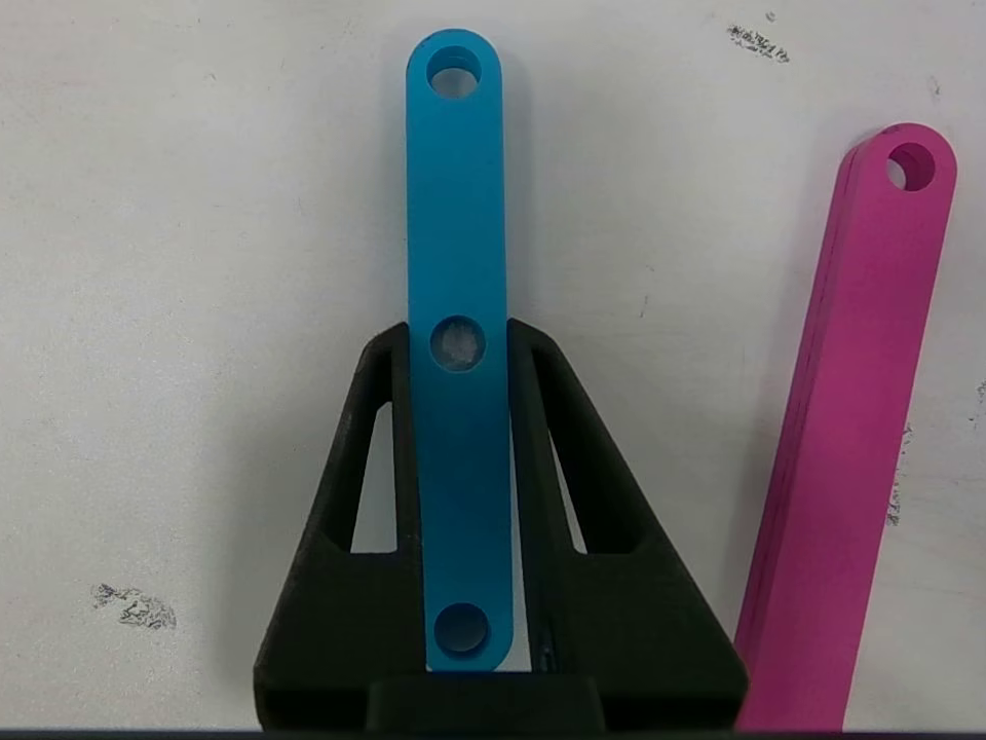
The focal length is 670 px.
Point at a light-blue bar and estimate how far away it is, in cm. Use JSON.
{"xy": [458, 256], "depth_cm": 11.7}
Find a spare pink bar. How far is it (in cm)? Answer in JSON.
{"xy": [850, 433], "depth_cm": 11.5}
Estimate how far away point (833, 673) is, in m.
0.11
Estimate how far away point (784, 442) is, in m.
0.12
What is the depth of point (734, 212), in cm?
12.5
